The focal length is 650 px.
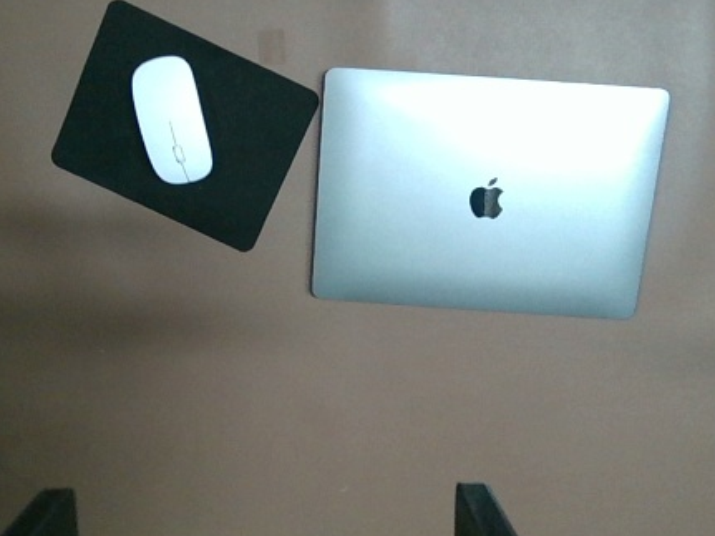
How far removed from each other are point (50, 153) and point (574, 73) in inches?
18.95

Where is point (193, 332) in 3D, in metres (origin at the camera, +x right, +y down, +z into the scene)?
(-0.161, 0.063, 0.619)

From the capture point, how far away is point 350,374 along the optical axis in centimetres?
63.2

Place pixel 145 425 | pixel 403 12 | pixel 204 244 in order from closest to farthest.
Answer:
1. pixel 403 12
2. pixel 204 244
3. pixel 145 425

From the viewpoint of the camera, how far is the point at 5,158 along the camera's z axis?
57.7 centimetres

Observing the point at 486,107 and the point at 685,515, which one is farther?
the point at 685,515

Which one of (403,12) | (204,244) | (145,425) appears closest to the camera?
(403,12)

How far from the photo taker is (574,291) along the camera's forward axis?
2.015 feet

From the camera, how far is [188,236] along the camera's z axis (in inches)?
23.54

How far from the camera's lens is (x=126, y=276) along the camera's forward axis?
0.605 m

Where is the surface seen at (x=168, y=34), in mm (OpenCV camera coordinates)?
(-169, -208, 556)

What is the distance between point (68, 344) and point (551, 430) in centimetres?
48.5

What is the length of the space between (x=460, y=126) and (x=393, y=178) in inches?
2.91

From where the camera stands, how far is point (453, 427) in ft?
2.122

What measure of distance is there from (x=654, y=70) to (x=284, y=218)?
0.353m

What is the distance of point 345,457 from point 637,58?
1.509ft

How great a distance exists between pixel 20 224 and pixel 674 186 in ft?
2.000

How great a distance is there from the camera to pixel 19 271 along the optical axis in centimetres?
60.0

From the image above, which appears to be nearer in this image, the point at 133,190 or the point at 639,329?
the point at 133,190

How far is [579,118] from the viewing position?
0.580 m

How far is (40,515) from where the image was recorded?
0.130 m

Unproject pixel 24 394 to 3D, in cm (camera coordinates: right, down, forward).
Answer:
(-33.8, 12.8, 62.8)

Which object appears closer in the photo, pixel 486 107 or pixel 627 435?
pixel 486 107
